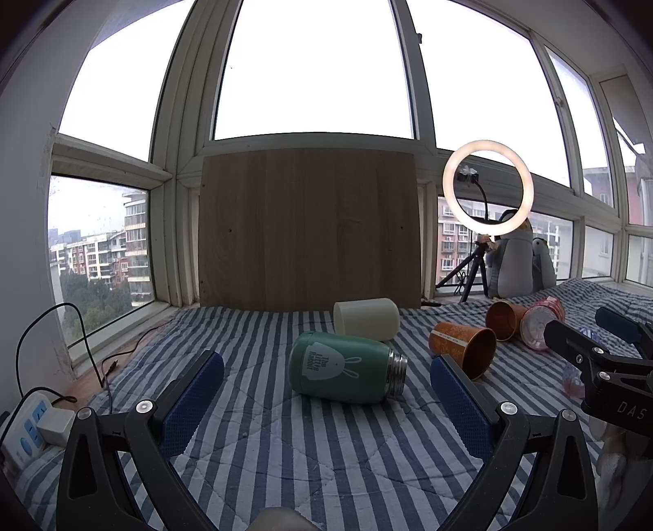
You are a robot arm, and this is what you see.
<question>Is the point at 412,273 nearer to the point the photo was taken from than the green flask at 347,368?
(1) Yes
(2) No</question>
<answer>(2)</answer>
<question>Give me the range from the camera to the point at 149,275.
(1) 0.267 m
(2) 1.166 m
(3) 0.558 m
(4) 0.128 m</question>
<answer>(3)</answer>
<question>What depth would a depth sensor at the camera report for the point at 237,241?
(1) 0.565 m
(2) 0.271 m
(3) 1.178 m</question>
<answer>(1)</answer>
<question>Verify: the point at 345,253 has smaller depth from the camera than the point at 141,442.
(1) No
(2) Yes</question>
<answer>(1)</answer>
